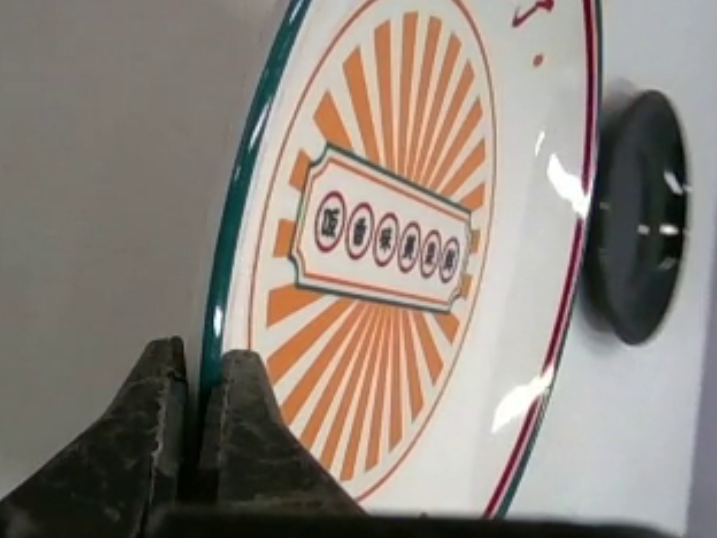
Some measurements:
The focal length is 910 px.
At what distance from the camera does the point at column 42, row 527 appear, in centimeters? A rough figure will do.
Looks like 7 centimeters.

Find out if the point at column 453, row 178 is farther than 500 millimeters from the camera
No

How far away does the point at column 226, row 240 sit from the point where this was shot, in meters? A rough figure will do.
0.13 meters.

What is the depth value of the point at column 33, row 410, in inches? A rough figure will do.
The camera is 9 inches from the point at column 33, row 410.

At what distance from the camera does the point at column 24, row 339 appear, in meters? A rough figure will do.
Close to 0.23 meters.

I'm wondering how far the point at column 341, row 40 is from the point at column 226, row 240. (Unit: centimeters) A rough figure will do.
I'd say 6 centimeters.

